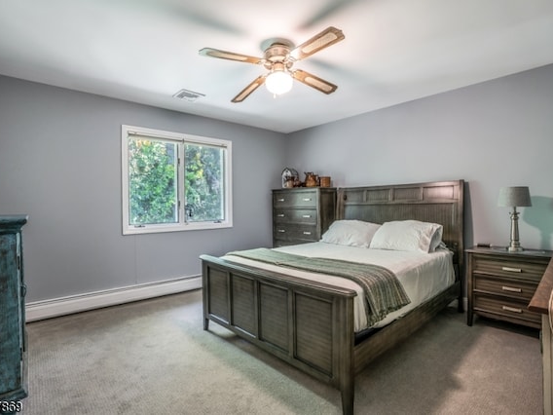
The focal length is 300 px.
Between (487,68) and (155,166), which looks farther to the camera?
(155,166)

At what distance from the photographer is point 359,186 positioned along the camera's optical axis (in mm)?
4448

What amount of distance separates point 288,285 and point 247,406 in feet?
2.53

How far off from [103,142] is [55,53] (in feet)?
4.02

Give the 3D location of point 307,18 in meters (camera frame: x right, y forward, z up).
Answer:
(0.22, 2.12, 1.34)

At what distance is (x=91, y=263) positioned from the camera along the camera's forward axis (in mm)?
3591

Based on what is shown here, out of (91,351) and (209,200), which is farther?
(209,200)

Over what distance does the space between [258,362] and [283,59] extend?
2.43m

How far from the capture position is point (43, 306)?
3.27 meters

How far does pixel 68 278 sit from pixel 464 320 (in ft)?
14.3

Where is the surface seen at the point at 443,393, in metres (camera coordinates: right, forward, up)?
(1.08, 1.91, -1.20)

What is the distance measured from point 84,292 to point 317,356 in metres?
2.99

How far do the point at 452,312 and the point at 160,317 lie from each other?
326 centimetres

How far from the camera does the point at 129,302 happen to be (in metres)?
3.83

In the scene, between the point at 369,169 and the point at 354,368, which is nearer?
the point at 354,368

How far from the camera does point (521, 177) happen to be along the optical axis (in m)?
3.07

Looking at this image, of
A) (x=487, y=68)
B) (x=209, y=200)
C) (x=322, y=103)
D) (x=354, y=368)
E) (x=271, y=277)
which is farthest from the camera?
(x=209, y=200)

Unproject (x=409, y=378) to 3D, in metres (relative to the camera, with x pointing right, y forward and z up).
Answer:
(0.93, 2.08, -1.20)

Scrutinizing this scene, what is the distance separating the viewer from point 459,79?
10.6ft

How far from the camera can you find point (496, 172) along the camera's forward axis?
3237 millimetres

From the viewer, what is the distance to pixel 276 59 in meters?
2.43

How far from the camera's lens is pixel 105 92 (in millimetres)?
3539

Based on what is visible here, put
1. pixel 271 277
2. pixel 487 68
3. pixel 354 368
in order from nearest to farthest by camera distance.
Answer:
pixel 354 368
pixel 271 277
pixel 487 68
